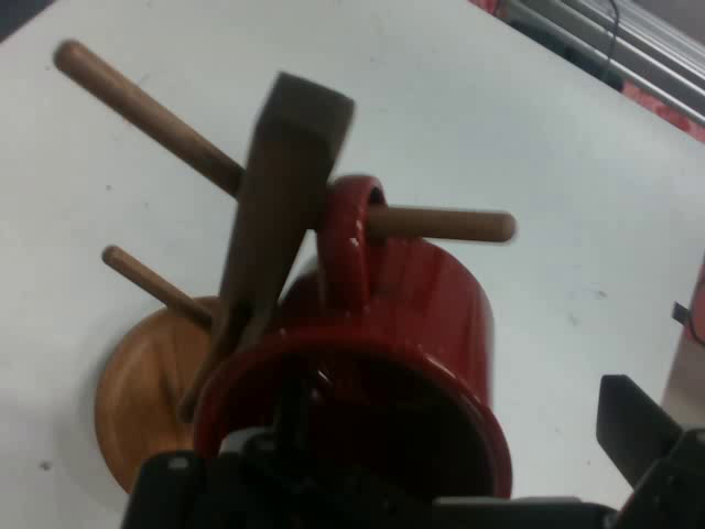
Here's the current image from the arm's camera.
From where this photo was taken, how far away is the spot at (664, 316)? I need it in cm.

The camera sees the spot at (664, 316) at a depth of 57.5 cm.

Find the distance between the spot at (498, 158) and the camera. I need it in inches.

Along the camera's viewing axis, the spot at (498, 158) is 23.9 in out.

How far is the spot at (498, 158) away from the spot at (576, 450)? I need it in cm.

As the crow flies, the spot at (498, 158) to the spot at (576, 450) is 26.0 cm.

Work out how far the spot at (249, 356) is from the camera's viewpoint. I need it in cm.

From the lens, the spot at (249, 356) is about 19.3 cm away.

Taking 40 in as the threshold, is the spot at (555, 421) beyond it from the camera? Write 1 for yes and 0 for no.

0

